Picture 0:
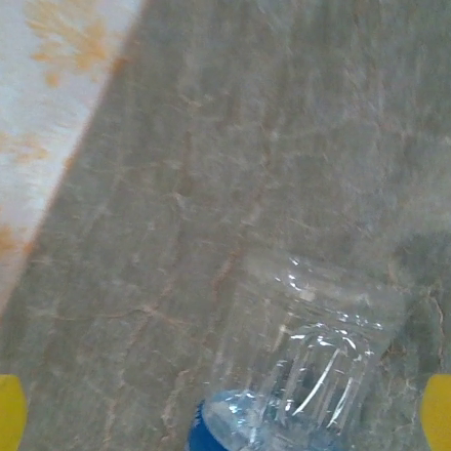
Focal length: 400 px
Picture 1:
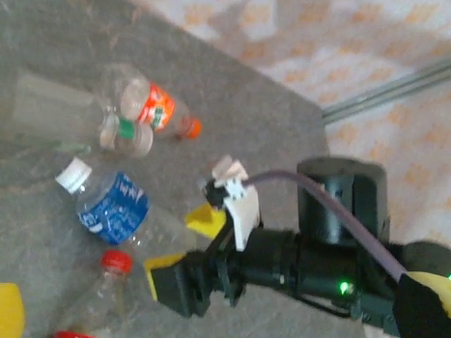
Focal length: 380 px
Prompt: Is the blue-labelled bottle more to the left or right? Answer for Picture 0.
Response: Right

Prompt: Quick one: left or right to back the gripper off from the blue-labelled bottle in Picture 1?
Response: Right

